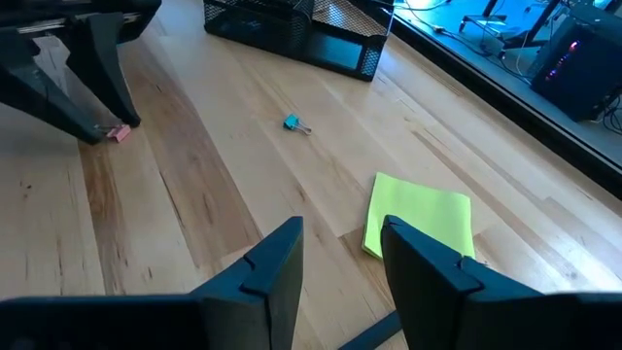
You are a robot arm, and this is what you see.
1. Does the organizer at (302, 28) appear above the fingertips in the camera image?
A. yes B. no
A. yes
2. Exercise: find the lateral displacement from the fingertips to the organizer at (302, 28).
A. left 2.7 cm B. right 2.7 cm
A. left 2.7 cm
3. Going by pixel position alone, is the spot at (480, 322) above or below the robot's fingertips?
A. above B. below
B. below
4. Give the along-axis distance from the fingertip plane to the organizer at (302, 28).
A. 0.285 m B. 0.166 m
A. 0.285 m
